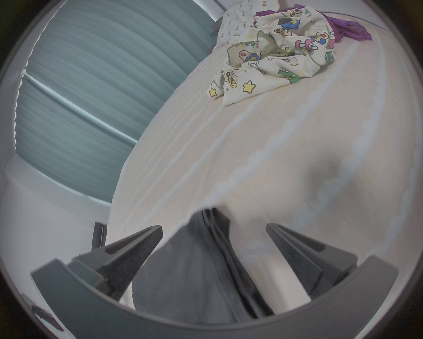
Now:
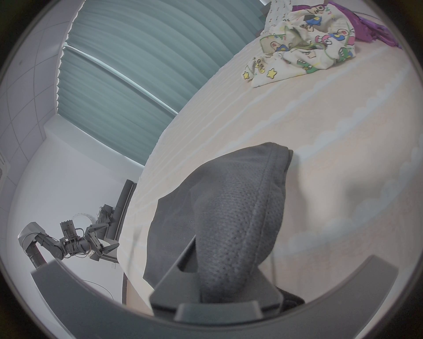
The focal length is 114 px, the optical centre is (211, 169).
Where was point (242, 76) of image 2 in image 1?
[208, 94]
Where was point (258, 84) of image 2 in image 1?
[232, 101]
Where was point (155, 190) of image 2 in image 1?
hidden
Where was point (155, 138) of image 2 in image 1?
[117, 171]
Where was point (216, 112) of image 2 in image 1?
[184, 139]
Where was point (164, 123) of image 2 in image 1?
[124, 154]
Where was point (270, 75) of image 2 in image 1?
[247, 89]
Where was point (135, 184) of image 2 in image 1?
[105, 227]
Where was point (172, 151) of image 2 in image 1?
[138, 192]
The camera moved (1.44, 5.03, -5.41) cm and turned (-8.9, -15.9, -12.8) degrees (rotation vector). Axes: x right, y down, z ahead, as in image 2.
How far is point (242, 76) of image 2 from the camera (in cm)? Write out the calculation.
Match in image 1: (208, 94)
Lens distortion: too large to triangulate
Estimated depth ~ 25.5 cm
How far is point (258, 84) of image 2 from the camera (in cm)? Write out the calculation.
Match in image 1: (232, 101)
Lens distortion: too large to triangulate
Estimated depth ~ 20.6 cm
